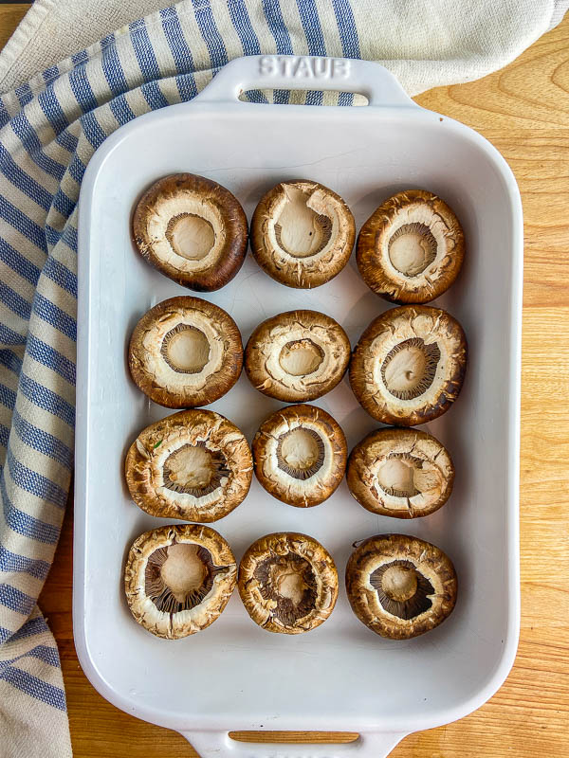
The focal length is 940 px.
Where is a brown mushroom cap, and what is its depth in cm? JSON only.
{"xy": [190, 467], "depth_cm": 51.9}
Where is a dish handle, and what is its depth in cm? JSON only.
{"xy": [304, 78], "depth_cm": 46.3}
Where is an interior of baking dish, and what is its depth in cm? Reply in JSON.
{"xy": [468, 430], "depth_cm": 51.7}
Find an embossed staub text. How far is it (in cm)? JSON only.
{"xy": [303, 66], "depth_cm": 46.3}
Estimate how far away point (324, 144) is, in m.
0.498
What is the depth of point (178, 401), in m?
0.507
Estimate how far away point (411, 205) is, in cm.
50.8
